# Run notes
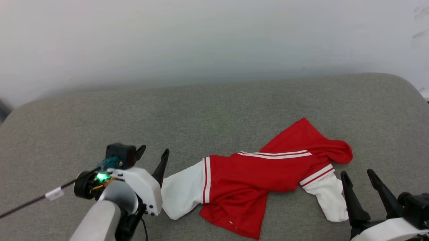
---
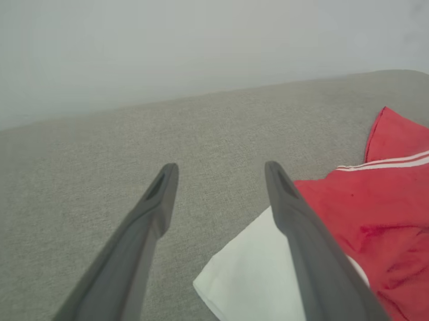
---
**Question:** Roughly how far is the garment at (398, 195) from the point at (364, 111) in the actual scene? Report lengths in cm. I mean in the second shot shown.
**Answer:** 20.9 centimetres

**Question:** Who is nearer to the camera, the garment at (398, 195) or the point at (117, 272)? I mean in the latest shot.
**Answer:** the point at (117, 272)

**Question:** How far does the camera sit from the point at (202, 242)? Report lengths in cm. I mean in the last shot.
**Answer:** 21.3 centimetres

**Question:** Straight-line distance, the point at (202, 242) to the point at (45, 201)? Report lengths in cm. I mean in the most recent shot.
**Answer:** 18.3 centimetres

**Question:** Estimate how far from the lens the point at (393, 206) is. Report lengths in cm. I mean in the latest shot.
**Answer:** 19.3 centimetres

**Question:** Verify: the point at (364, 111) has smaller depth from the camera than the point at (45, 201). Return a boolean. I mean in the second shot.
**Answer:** false

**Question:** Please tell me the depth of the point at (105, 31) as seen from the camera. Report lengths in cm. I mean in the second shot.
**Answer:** 42.9 centimetres

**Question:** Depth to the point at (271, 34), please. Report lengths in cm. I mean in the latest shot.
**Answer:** 51.5 centimetres

